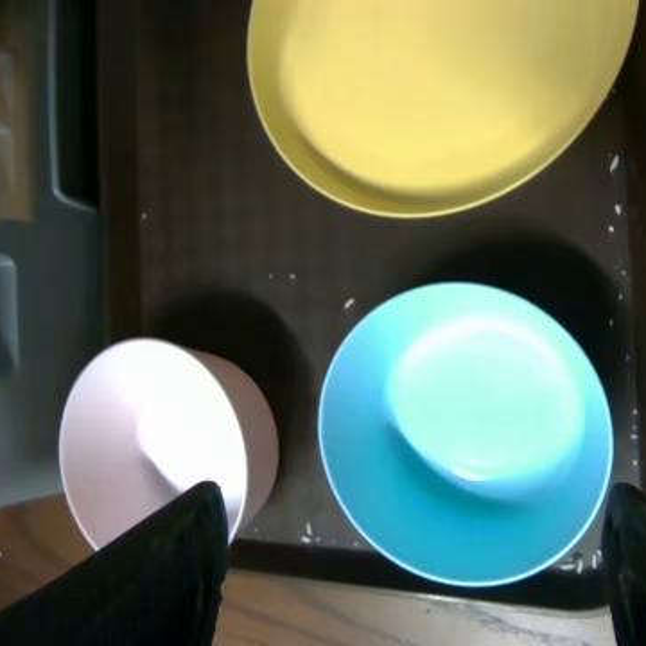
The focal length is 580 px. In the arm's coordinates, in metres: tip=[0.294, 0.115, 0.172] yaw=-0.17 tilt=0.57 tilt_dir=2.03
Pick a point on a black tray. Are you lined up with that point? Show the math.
Black tray: at (252, 268)
Spot straight below the gripper: (547, 407)
Error right in the picture: about -0.158 m
Error up in the picture: about 0.067 m
Picture right, in the arm's axes = (cos(yaw), sin(yaw)) = (cos(-0.17), sin(-0.17)) = (0.986, -0.169)
Picture up, in the arm's axes = (-sin(yaw), cos(yaw)) = (0.169, 0.986)
Move = error right * picture right + error up * picture up = -0.158 * (0.986, -0.169) + 0.067 * (0.169, 0.986) = (-0.144, 0.093) m
Target = tip + move = (0.294, 0.115) + (-0.144, 0.093) = (0.150, 0.208) m
Distance to move = sqrt((-0.144)^2 + 0.093^2) = 0.171 m
Lined up (within 0.02 m)? 0.171 >= 0.02, so no
